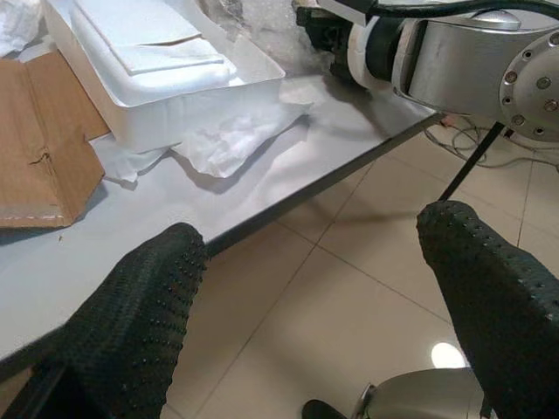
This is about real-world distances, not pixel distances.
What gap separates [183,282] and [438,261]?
6.2 cm

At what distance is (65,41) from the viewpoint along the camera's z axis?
0.677 feet

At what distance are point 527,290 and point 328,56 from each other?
0.251 metres

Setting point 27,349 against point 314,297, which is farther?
point 314,297

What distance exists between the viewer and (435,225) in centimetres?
9.1

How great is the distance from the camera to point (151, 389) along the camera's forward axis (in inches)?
2.60

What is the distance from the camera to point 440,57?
19.4 centimetres

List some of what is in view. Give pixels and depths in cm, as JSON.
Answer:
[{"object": "crumpled white paper", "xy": [237, 140], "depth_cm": 18.9}]

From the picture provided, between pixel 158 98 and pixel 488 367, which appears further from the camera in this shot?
pixel 158 98

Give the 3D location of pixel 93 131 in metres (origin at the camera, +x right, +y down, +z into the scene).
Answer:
(-0.102, -0.042, 0.190)

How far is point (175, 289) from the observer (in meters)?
0.077

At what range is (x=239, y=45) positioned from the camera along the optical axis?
9.03 inches

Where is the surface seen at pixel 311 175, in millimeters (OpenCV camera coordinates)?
(17, -20, 212)

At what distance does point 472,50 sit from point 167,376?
0.201m

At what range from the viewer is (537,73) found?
0.560ft

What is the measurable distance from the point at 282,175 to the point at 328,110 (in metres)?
0.077

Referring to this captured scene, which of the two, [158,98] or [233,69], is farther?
[233,69]

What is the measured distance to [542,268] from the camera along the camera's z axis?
67 mm
